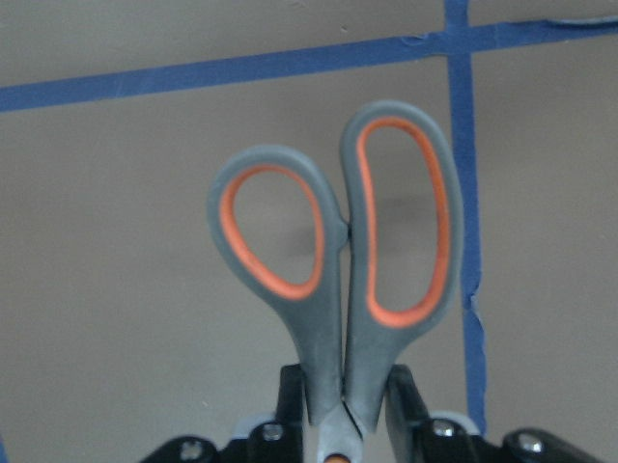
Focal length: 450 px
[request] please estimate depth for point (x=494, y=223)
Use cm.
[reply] 19.6 cm from the camera.
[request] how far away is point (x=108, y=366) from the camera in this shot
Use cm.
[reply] 21.0 cm from the camera.
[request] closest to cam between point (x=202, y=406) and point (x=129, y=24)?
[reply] Looks like point (x=129, y=24).
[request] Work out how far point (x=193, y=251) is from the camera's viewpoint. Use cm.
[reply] It's about 19.9 cm away.
